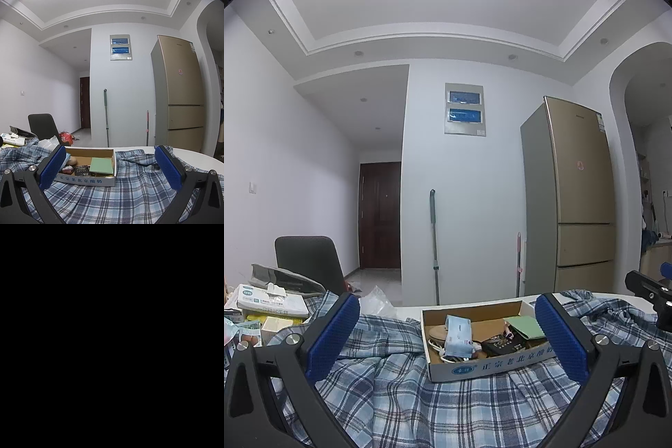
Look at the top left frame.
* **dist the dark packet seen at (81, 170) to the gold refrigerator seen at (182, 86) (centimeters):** 112.6
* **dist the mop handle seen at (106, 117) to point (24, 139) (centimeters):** 112.0
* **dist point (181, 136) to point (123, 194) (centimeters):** 100.9
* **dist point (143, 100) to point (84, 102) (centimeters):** 320.0
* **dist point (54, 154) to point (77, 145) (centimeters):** 265.1
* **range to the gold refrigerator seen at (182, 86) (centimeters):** 90.0
